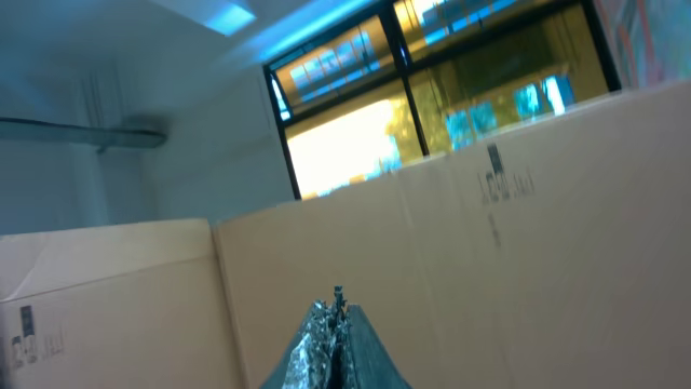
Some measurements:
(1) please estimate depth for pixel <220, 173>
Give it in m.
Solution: About 3.62m from the camera.
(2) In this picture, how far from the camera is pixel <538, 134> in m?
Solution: It's about 0.74m away.
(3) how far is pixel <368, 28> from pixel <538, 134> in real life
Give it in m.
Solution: Roughly 2.57m in a straight line.
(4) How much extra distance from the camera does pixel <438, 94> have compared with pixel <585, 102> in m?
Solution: 0.45m more distance.
